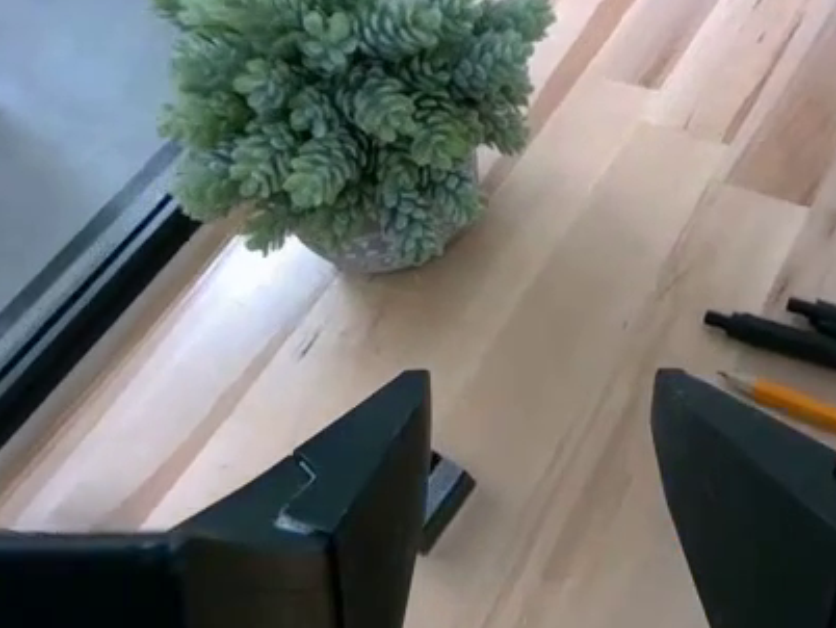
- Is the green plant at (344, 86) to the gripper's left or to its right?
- left
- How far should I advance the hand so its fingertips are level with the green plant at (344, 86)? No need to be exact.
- ~14 cm
